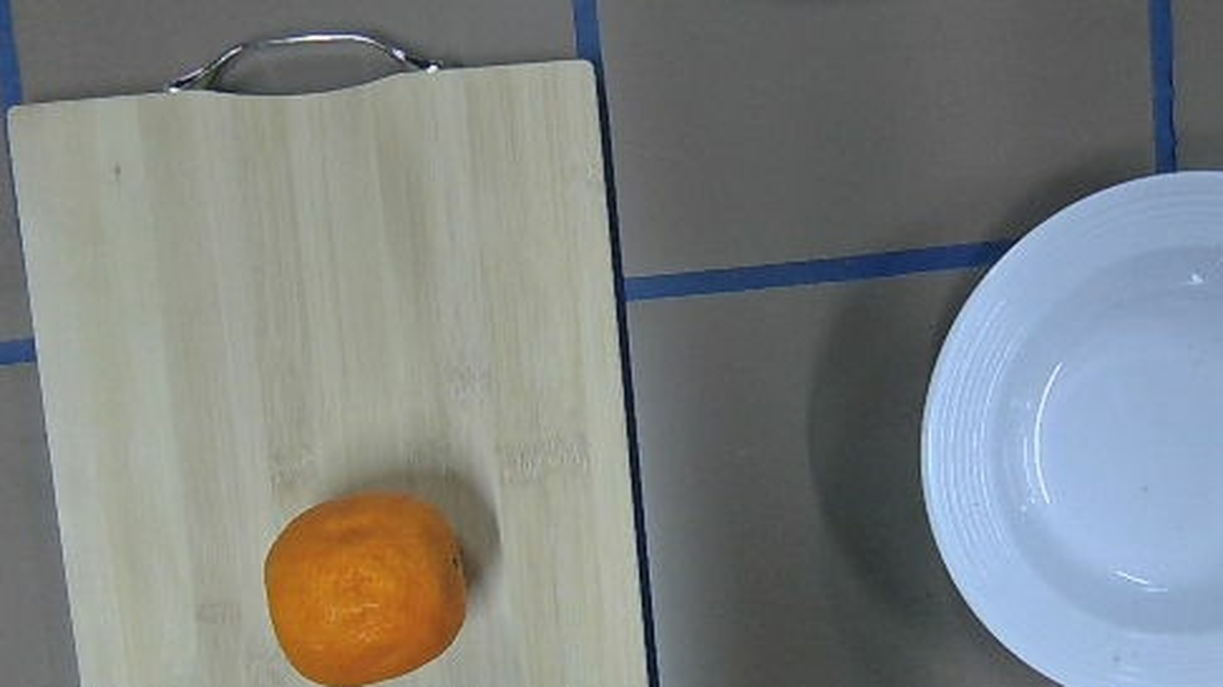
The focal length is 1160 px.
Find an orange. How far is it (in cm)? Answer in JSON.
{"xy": [366, 567], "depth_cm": 43.5}
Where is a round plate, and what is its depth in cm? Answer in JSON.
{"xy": [1194, 416], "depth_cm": 50.7}
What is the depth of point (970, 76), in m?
0.49
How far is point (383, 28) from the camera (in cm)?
48.5
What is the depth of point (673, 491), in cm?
50.8
